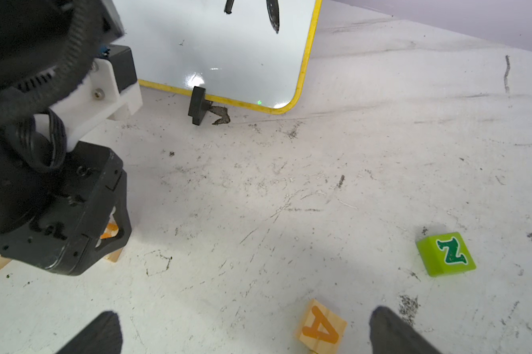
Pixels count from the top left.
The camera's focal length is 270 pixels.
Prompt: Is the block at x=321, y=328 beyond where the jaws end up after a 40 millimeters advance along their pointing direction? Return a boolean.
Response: true

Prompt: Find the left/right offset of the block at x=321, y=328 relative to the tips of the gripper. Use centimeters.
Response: 5.9 centimeters right

